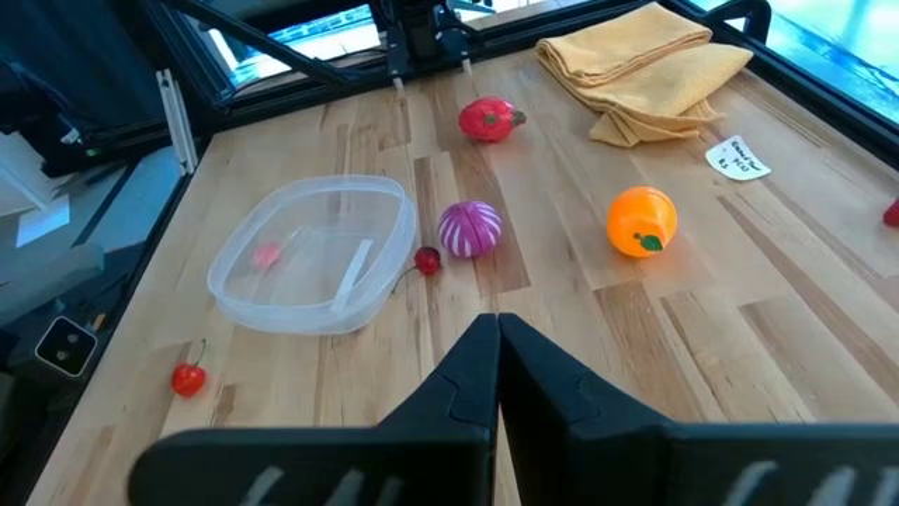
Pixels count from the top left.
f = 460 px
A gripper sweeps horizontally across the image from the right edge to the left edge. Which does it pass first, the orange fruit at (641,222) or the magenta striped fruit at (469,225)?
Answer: The orange fruit
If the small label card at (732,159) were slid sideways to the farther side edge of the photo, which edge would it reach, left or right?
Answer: Left
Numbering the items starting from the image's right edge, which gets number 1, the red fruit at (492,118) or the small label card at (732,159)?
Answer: The small label card
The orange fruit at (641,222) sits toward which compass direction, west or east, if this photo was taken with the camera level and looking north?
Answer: East
